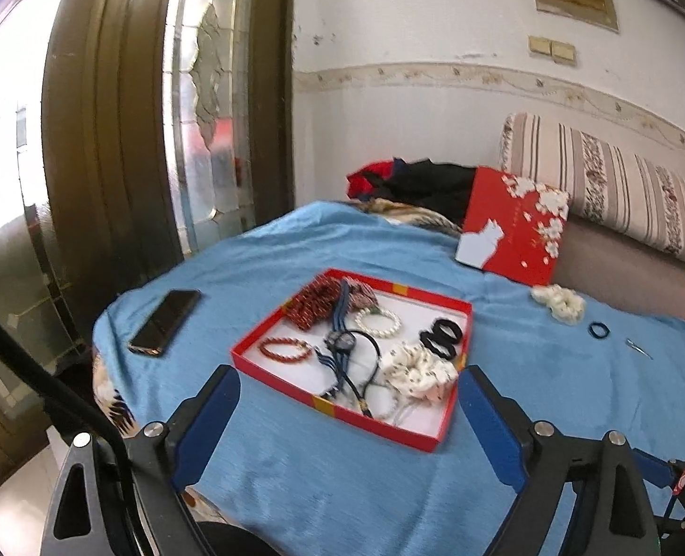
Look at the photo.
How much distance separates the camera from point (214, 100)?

81.4 centimeters

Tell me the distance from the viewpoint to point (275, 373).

33.5 centimeters

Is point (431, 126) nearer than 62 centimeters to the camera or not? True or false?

false

